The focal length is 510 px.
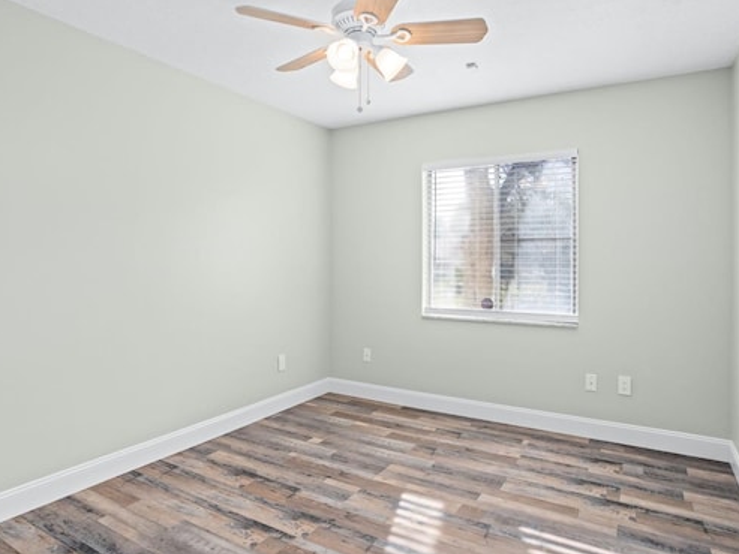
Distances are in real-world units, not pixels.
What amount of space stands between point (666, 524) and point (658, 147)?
7.36 feet

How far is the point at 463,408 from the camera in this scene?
160 inches

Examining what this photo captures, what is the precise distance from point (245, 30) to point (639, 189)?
2642mm

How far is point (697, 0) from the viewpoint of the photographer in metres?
2.35

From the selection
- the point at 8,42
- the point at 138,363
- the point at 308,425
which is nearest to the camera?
the point at 8,42

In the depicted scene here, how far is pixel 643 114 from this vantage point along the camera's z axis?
3.37 meters

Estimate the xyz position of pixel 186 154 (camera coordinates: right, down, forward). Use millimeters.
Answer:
(-1192, -797, 3308)

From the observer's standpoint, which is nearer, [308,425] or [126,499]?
[126,499]

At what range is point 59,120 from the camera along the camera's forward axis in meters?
2.59

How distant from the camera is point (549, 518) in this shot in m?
2.47

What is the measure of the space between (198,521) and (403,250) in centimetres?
260

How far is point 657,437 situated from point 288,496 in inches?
94.3

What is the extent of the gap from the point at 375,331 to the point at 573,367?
1.63 metres

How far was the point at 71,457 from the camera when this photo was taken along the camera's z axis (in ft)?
8.84

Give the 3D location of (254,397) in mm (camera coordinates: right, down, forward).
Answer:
(-880, 917, 3906)

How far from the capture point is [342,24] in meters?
2.22

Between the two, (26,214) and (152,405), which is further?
(152,405)

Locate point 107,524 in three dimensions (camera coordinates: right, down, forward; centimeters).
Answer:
(-121, 115, 238)

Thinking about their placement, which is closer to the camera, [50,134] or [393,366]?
[50,134]

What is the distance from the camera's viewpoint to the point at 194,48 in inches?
114

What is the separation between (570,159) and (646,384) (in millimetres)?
1614

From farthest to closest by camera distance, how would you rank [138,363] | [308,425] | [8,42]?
[308,425] → [138,363] → [8,42]

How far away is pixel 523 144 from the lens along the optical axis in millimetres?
3780
